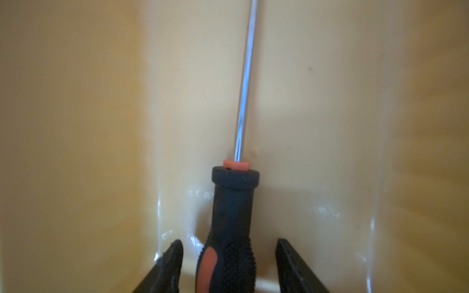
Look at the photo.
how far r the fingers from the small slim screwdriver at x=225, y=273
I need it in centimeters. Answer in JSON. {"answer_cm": 1.3}
